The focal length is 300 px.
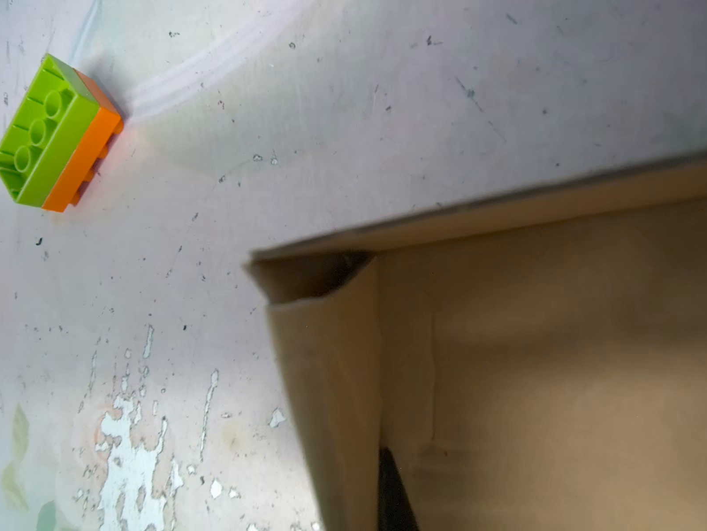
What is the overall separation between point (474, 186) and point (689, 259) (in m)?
0.065

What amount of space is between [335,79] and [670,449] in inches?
6.76

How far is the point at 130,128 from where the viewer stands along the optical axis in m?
0.177

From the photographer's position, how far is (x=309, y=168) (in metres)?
0.136

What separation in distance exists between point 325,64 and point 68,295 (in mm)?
191

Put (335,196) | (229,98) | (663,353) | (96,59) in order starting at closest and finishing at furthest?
(663,353)
(335,196)
(229,98)
(96,59)

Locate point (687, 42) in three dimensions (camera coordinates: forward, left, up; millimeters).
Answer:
(94, -105, 65)

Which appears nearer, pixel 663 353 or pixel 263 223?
pixel 663 353

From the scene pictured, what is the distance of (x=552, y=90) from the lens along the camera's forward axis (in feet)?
0.347

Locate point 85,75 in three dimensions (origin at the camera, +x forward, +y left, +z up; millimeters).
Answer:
(192, 155, 103)

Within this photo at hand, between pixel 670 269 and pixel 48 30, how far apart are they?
0.335 metres

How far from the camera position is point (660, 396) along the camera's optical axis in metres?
0.083

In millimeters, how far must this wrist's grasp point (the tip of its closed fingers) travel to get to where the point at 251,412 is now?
70

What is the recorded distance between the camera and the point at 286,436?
0.129 meters

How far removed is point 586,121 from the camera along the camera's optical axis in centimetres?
10.1

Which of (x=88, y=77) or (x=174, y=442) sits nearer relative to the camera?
(x=174, y=442)

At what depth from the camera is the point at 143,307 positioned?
0.164 meters

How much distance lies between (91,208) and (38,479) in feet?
0.525

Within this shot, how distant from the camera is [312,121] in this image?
0.138 meters

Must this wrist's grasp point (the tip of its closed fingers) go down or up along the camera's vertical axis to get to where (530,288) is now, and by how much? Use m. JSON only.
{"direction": "up", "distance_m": 0.051}

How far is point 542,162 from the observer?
105 mm

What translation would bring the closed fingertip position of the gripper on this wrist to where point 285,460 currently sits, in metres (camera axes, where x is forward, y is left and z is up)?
(0.039, 0.034, -0.023)

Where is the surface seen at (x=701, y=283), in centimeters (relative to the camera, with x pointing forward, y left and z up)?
(8.1, -10.0, -0.5)

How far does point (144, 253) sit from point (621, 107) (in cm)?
21.6

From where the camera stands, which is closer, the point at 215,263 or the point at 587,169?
the point at 587,169

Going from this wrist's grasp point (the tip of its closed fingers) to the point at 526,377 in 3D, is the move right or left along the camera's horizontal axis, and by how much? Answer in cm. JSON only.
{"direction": "right", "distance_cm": 5.4}

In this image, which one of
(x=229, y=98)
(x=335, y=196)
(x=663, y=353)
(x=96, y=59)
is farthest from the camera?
(x=96, y=59)
